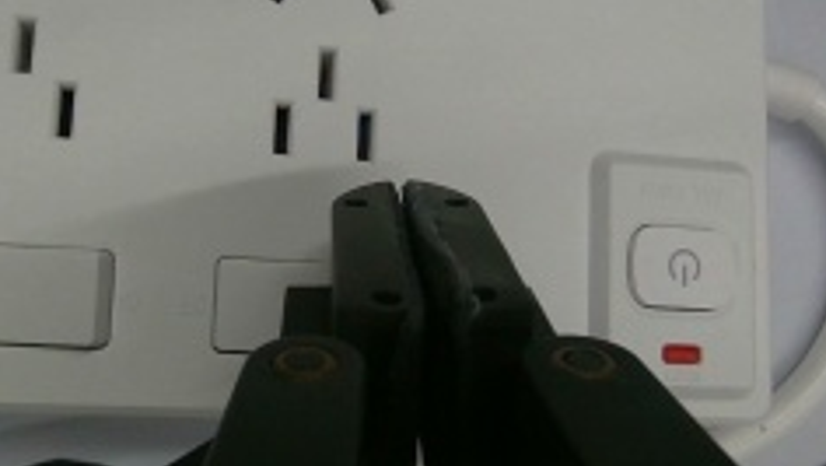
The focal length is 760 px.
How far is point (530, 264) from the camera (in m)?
0.117
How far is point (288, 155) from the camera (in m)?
0.113
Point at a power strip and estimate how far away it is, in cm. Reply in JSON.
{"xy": [19, 64], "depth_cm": 11.0}
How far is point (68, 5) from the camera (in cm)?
11.0
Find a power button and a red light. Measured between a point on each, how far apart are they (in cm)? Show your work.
Power button: at (684, 268), depth ≈ 12.0 cm
Red light: at (677, 355), depth ≈ 11.9 cm
Offset in the image plane ≈ 1.4 cm
Depth offset = 12.0 - 11.9 = 0.1 cm
Total distance = √(offset in the image plane² + depth offset²) = √(1.4² + 0.1²) = 1.4 cm
